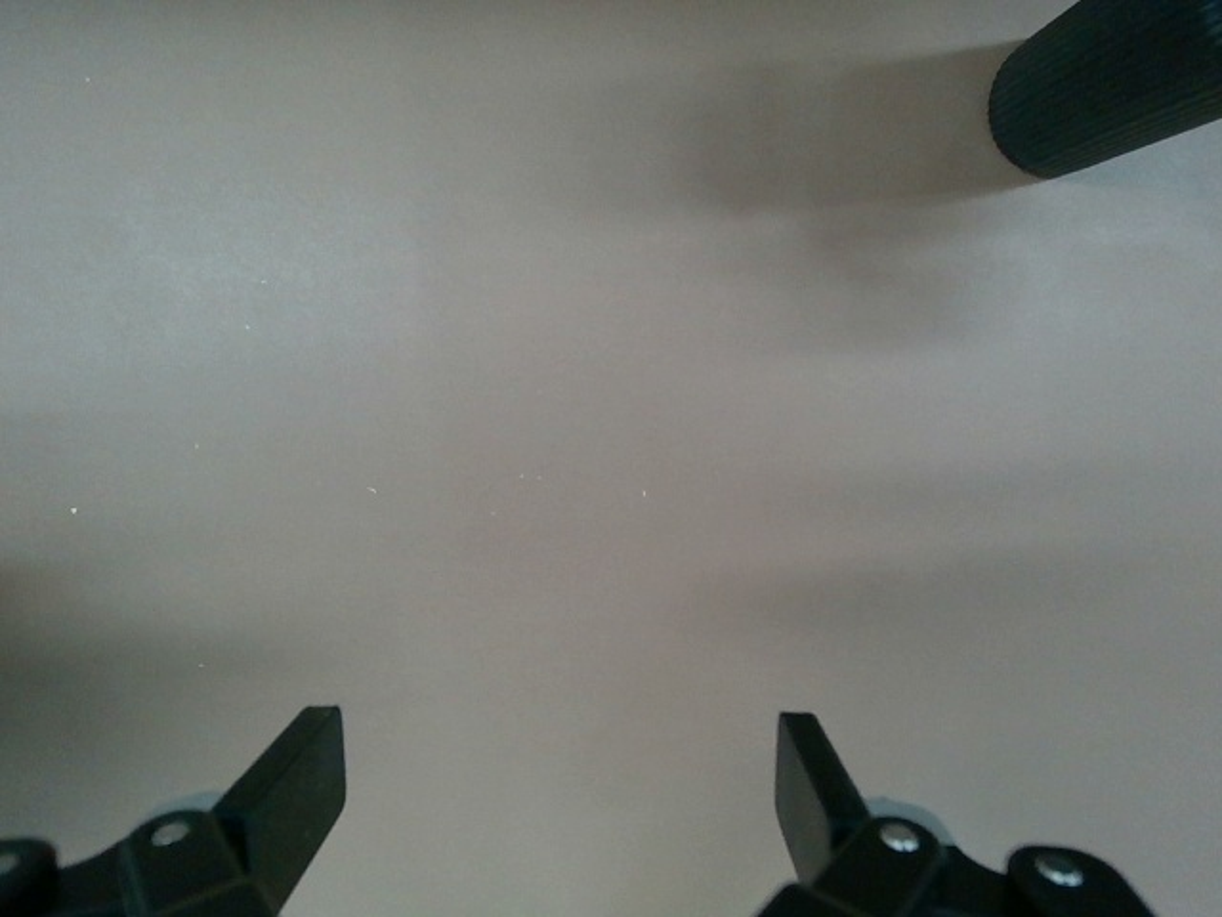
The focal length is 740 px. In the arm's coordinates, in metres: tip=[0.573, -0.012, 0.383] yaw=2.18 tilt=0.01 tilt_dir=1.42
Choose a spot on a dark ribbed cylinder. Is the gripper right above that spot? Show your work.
Dark ribbed cylinder: at (1121, 75)
Going straight down, the gripper lands at: (590, 477)
Error right in the image: about 0.284 m
Error up in the image: about 0.229 m
Image right, in the arm's axes = (cos(yaw), sin(yaw)) = (cos(2.18), sin(2.18)) = (-0.572, 0.820)
Image up, in the arm's axes = (-sin(yaw), cos(yaw)) = (-0.820, -0.572)
Move = error right * image right + error up * image up = 0.284 * (-0.572, 0.820) + 0.229 * (-0.820, -0.572) = (-0.350, 0.102) m
Target = tip + move = (0.573, -0.012) + (-0.350, 0.102) = (0.223, 0.090) m
Length of the move = sqrt((-0.350)^2 + 0.102^2) = 0.365 m
Lined up (within 0.02 m)? 0.365 >= 0.02, so no
